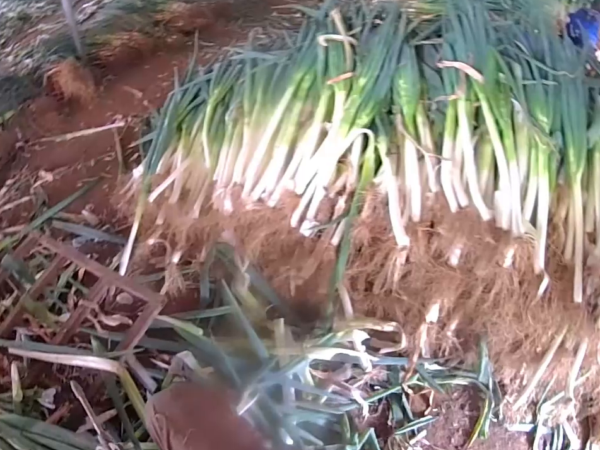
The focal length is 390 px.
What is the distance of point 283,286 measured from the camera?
1.14m

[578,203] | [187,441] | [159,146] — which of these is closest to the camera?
[187,441]

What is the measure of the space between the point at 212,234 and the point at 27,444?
0.84 m

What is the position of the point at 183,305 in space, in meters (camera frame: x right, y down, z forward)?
(-0.385, 0.265, 1.229)

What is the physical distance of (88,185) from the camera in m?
1.57

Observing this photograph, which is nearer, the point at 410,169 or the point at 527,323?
the point at 527,323

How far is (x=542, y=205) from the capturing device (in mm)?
867

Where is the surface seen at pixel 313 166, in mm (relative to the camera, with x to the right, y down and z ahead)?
(41, -171, 1128)

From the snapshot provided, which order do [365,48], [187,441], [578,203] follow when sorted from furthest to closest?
1. [365,48]
2. [578,203]
3. [187,441]

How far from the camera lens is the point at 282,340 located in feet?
3.49

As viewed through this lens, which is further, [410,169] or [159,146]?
[159,146]

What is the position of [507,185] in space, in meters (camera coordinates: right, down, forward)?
(0.535, -0.107, 0.893)

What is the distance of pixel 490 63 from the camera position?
968 millimetres

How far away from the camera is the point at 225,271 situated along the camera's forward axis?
3.990 ft

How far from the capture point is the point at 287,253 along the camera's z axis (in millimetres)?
1122

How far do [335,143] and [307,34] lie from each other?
0.51m

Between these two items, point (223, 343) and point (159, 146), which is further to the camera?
point (159, 146)

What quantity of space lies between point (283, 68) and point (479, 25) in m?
0.70

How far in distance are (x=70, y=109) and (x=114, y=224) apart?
3.520 feet

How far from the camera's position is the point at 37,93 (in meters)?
2.10

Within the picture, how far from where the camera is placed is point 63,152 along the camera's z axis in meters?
1.77

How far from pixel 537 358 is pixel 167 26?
3260mm

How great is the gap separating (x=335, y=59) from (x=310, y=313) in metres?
0.79
